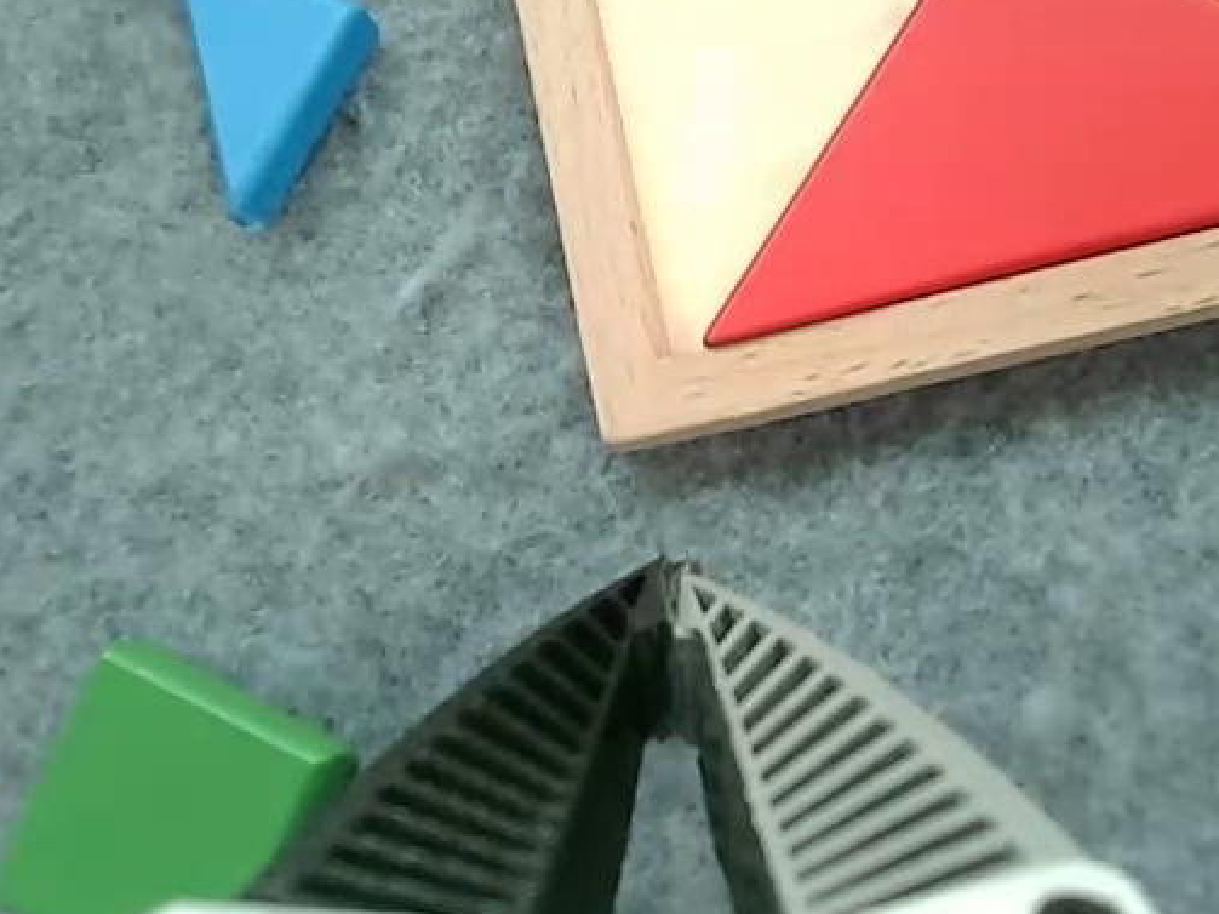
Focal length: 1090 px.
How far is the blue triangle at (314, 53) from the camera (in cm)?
14.4
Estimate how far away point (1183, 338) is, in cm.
13.4
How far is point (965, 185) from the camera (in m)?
0.132
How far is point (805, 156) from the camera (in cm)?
14.3
